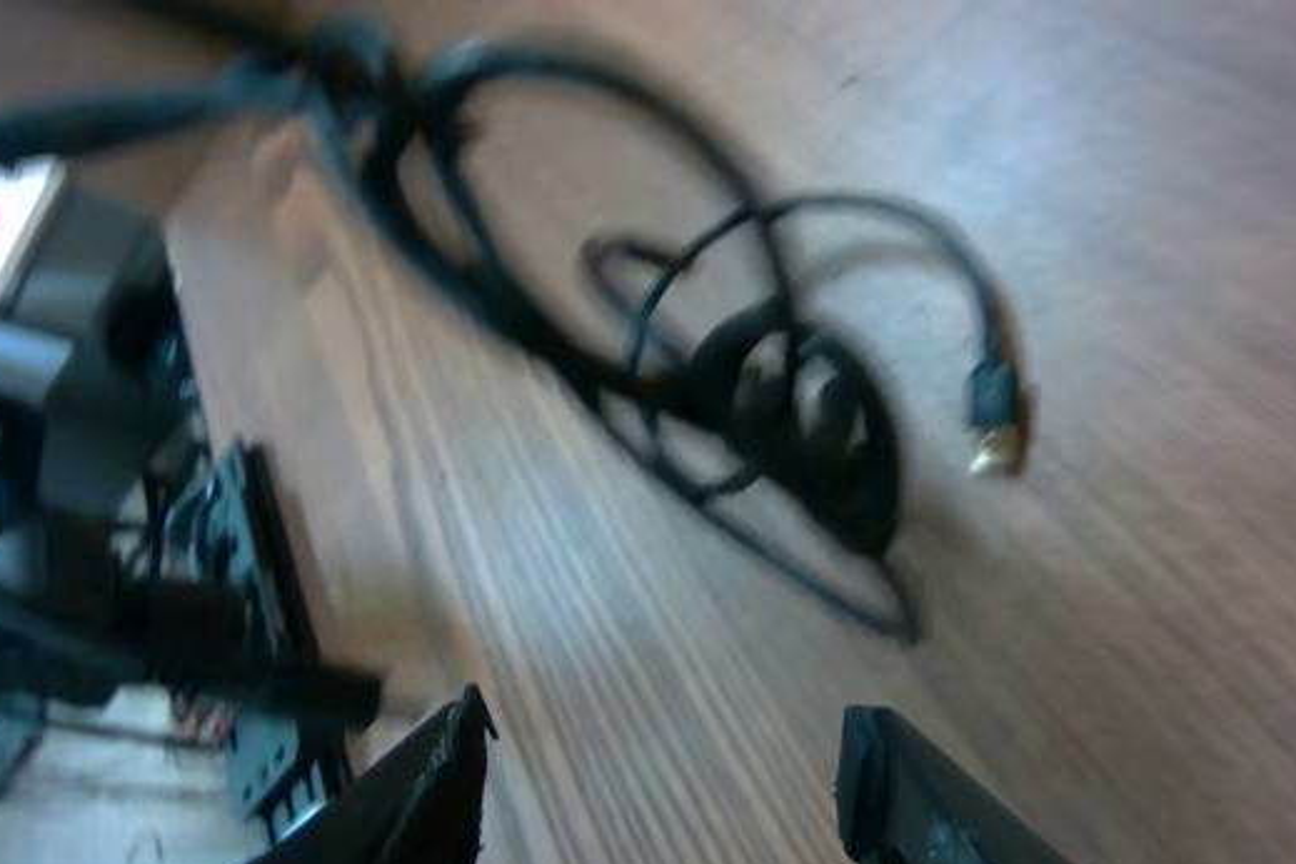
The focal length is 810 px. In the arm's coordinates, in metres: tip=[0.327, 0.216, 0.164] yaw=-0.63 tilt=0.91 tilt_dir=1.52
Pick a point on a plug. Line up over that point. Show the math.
Plug: pixel (1000, 403)
Going straight down, the gripper lands at: (1020, 716)
Offset right in the picture ≈ 0.003 m
Offset up in the picture ≈ 0.095 m
Picture right, in the arm's axes = (cos(yaw), sin(yaw)) = (cos(-0.63), sin(-0.63)) = (0.808, -0.589)
Picture up, in the arm's axes = (-sin(yaw), cos(yaw)) = (0.589, 0.808)
Move = offset right × picture right + offset up × picture up = 0.003 × (0.808, -0.589) + 0.095 × (0.589, 0.808) = (0.058, 0.075) m
Goal = tip + move = (0.327, 0.216) + (0.058, 0.075) = (0.385, 0.291) m
Distance to move = √(0.058² + 0.075²) = 0.095 m
Lined up to begin with (within 0.02 m)? 0.095 ≥ 0.02, so no
